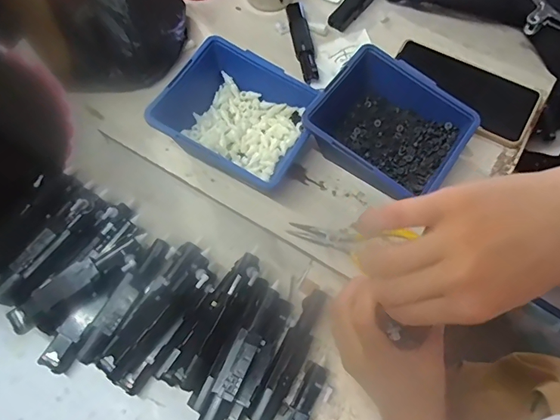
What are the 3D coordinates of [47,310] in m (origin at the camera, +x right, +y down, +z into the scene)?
(-0.194, 0.085, 0.361)

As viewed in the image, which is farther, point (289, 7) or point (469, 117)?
point (289, 7)

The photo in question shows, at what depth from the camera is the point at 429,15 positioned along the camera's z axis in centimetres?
52.5

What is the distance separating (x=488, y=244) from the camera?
19.3 cm

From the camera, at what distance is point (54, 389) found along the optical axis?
371 mm

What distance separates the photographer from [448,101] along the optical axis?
408 millimetres

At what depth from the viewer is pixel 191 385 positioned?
338 millimetres

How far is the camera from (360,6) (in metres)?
0.523

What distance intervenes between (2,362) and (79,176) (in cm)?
18.8

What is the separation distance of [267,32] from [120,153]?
229 millimetres

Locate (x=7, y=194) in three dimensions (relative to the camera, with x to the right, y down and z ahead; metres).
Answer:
(-0.245, -0.013, 0.396)

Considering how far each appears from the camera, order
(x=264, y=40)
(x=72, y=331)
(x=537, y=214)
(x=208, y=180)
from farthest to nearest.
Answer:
(x=264, y=40) → (x=208, y=180) → (x=72, y=331) → (x=537, y=214)

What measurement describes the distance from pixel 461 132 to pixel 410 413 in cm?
26.7

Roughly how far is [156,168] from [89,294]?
0.144 m

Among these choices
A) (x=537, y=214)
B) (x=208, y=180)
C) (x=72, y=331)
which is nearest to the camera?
(x=537, y=214)

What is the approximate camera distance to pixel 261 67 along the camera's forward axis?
1.397 ft

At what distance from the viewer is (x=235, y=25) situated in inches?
20.86

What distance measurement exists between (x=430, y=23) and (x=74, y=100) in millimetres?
427

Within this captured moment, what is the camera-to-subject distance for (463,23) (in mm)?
515

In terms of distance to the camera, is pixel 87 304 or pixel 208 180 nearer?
pixel 87 304

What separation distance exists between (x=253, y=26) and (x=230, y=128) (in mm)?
165

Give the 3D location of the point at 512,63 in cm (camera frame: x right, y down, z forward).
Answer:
(27.7, -17.5, 48.8)

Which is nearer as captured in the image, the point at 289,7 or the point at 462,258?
the point at 462,258
